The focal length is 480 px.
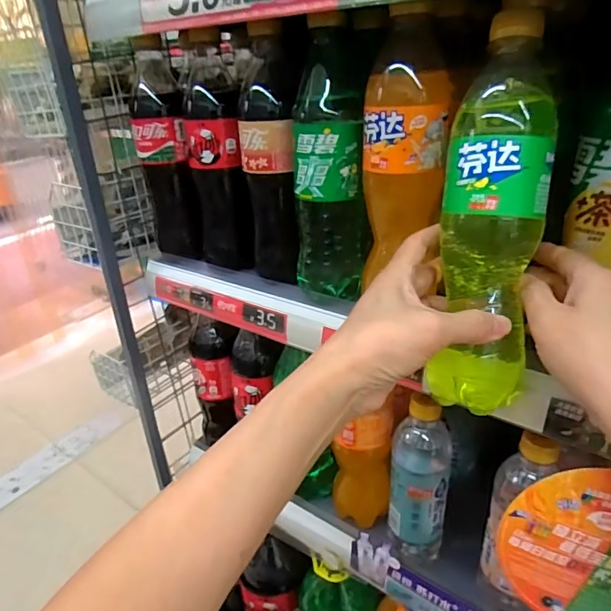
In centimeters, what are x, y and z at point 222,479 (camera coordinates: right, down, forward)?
(-4.2, 8.8, 24.3)

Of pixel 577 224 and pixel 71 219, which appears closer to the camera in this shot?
pixel 577 224

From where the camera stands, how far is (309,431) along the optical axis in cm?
25.8

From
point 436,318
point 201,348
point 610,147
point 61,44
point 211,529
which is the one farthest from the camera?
point 201,348

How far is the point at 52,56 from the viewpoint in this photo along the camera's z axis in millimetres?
480

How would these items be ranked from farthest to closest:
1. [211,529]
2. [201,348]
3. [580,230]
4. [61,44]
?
[201,348]
[61,44]
[580,230]
[211,529]

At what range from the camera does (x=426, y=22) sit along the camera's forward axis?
0.341m

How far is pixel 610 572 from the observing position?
0.924 ft

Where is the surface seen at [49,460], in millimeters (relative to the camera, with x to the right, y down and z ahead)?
(-714, 433, 1346)

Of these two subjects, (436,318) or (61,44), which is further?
(61,44)

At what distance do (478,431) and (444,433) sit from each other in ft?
0.373

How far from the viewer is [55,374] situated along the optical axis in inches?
73.50

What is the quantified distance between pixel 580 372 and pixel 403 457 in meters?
0.269

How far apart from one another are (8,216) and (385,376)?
1.943 meters

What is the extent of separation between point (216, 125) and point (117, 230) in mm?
230

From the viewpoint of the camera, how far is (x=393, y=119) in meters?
0.341

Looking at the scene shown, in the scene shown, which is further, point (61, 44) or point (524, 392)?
point (61, 44)

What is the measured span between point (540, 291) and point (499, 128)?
0.104 metres

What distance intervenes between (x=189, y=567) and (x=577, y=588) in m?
0.230

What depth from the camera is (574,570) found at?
0.286m

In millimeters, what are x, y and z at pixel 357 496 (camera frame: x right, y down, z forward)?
(62, 228, 575)

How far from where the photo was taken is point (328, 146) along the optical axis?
0.390 m

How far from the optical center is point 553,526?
283mm
